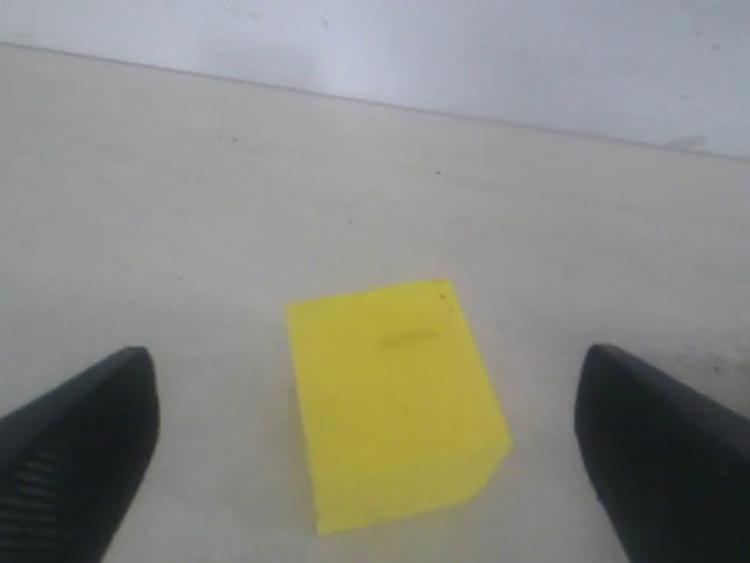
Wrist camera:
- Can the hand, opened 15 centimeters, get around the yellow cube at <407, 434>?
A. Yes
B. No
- A
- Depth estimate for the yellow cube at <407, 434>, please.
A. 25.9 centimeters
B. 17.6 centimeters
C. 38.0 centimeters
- B
